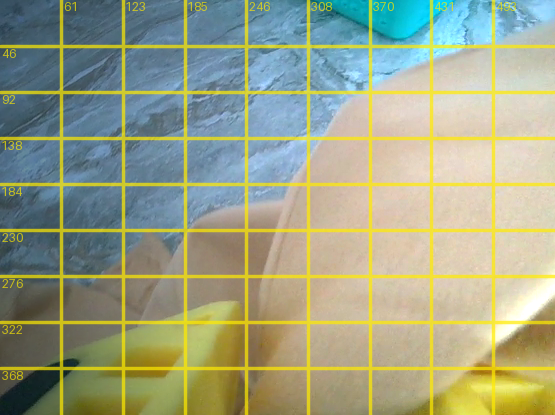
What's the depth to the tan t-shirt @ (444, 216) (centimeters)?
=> 6.4
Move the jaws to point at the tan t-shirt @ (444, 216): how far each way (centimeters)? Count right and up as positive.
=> [+2.1, +3.8]
